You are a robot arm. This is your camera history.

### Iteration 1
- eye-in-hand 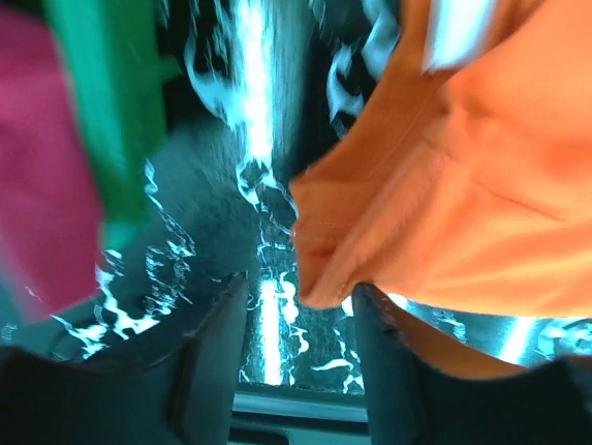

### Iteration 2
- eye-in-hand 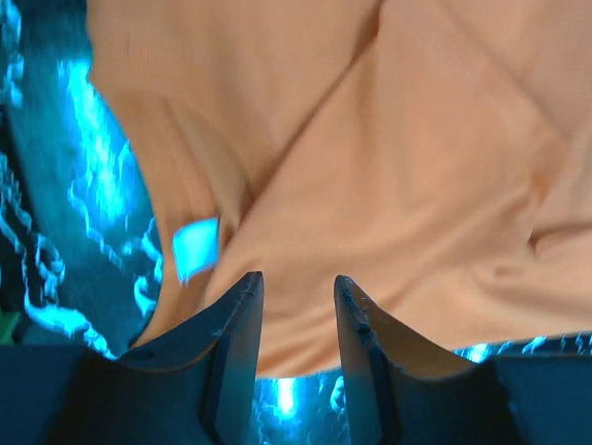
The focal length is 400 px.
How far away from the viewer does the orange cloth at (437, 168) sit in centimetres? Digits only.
23
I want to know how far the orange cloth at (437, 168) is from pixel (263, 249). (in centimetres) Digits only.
11
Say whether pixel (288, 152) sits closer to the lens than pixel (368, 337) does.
no
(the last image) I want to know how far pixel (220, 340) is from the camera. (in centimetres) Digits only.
9
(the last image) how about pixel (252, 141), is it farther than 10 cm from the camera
yes
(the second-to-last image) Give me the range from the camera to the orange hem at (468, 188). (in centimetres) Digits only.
14
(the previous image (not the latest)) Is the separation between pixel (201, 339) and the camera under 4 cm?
no
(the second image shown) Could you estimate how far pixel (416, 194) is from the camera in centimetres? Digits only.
23
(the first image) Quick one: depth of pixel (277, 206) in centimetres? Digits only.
19
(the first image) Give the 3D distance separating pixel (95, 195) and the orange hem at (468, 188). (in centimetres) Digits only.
12
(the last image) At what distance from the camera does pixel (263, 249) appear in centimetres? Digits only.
21
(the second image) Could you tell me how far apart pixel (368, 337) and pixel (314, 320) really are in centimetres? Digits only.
17
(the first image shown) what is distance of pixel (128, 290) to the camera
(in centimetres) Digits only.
23
